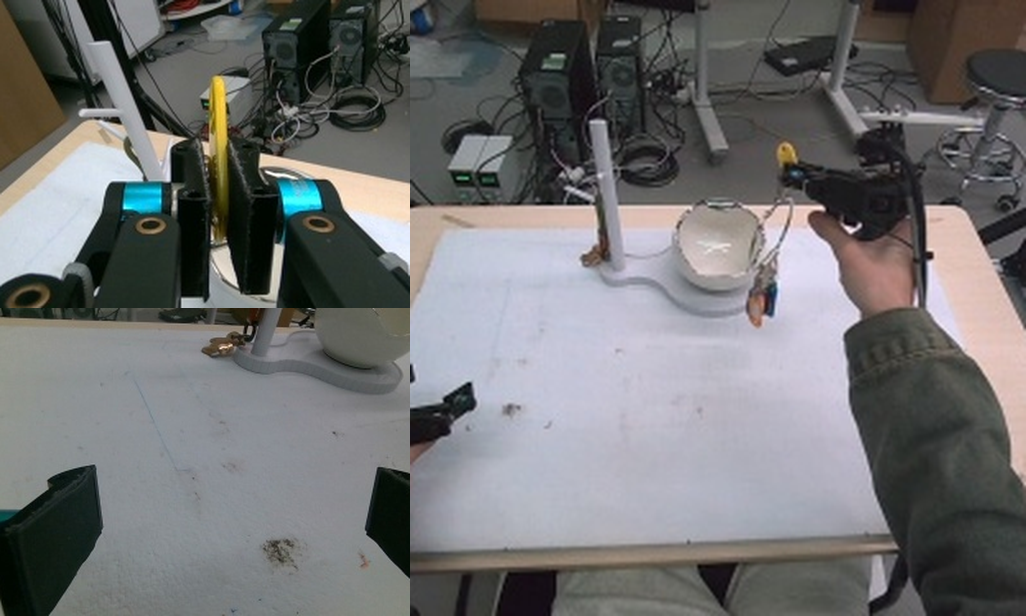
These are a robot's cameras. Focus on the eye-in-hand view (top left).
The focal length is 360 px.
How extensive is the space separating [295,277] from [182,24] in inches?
117.24

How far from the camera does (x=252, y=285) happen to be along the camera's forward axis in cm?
8.5

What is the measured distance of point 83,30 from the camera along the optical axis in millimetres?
1746

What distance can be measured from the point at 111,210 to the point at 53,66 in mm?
2471

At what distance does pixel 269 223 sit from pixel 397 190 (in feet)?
1.468

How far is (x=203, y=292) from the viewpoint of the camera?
82 mm

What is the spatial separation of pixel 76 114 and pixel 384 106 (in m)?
1.630

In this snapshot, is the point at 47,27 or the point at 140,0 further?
the point at 140,0

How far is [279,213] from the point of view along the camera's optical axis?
8.3 centimetres

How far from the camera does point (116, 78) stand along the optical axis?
324 millimetres

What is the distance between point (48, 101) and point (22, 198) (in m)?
1.546

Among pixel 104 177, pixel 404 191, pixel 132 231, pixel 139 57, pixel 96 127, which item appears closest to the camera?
pixel 132 231

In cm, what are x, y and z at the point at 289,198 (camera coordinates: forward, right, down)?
(8.5, 1.9, 1.0)

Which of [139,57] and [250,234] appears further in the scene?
[139,57]

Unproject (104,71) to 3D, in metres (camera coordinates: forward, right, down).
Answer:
(0.317, -0.091, -0.075)

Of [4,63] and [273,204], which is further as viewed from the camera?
[4,63]

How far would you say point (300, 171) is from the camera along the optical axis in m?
0.519

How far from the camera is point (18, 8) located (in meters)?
2.046

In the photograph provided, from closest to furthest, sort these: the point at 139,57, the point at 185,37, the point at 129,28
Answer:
the point at 129,28 → the point at 139,57 → the point at 185,37

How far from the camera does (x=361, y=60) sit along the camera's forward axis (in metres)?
1.617

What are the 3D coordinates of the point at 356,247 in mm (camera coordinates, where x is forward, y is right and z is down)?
(65, 26, 16)

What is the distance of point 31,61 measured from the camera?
184.7 cm

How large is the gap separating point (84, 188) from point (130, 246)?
0.543 metres
